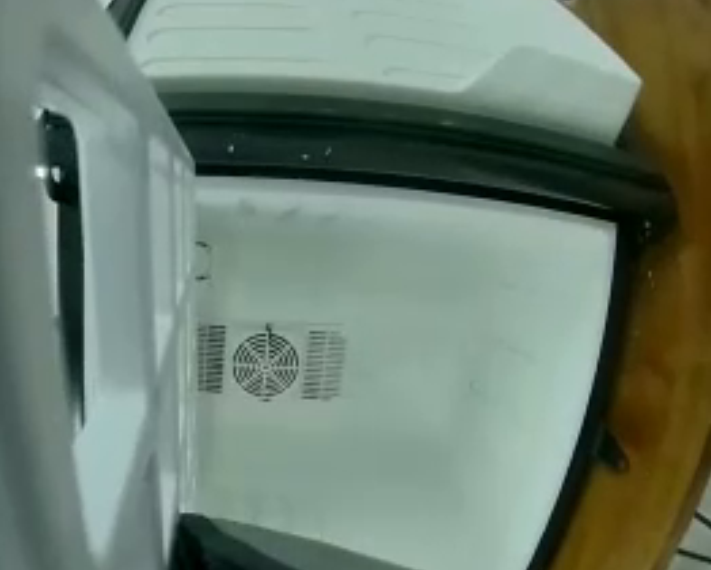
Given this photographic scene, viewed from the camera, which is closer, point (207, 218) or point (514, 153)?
point (514, 153)

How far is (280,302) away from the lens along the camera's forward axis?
484mm

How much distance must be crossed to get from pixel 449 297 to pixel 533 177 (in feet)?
0.867

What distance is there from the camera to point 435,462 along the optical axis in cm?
55.7

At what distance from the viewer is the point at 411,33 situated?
326 millimetres

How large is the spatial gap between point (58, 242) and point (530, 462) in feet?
1.467

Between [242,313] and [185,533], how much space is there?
1.319 ft

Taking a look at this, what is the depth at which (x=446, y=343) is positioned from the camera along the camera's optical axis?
0.545 metres

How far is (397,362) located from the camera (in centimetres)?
53.3

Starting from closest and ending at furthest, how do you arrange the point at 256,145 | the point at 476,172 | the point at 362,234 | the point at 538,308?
the point at 256,145
the point at 476,172
the point at 538,308
the point at 362,234

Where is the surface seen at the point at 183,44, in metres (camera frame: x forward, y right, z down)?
(0.269, -0.113, -0.185)

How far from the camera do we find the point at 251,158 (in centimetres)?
23.1

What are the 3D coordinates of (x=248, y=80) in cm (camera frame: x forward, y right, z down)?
(22.3, -5.4, -12.0)

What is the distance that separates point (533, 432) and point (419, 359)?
173 mm

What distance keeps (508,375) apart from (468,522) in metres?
0.166

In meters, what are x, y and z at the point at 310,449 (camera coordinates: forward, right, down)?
(0.515, -0.047, 0.209)

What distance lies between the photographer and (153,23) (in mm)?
285

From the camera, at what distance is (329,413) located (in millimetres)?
517

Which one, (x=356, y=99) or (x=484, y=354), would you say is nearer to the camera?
(x=356, y=99)

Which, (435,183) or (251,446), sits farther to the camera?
(251,446)

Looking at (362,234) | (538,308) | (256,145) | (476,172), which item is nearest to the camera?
(256,145)

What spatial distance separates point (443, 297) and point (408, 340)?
0.221 feet

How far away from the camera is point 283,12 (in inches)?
12.82
